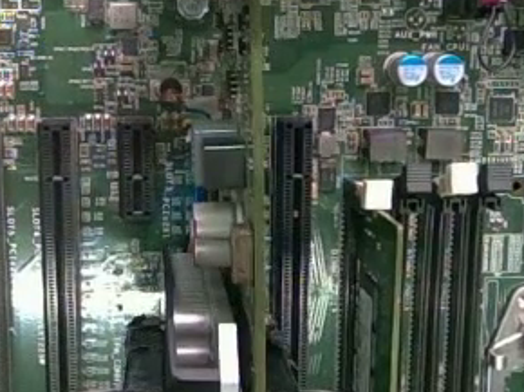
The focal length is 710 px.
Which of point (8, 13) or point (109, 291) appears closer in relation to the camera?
point (8, 13)

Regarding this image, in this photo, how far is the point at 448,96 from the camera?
19.7 centimetres

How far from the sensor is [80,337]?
19.6 centimetres

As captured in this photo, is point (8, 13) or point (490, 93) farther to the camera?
point (490, 93)

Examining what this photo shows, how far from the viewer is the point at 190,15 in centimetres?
18.1

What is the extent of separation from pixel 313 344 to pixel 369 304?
0.072 ft

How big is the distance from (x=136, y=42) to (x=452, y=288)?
10.9cm

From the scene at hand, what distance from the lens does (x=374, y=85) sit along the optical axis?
193mm

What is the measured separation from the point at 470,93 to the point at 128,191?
95 millimetres

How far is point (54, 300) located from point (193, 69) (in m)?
0.07

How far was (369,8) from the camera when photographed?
0.19m

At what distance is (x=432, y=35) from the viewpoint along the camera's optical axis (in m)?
0.19

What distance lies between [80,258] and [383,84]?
94 mm

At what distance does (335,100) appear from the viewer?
193mm

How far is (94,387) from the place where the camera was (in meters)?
0.20

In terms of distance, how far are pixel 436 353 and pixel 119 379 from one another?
88 mm

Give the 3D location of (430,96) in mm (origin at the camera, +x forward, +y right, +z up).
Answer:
(197, 45, 27)

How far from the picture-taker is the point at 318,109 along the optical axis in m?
0.19

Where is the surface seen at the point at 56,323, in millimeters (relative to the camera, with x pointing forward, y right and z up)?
(193, -56, -35)

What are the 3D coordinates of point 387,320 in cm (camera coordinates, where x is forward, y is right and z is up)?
(18.6, 3.0, -3.0)
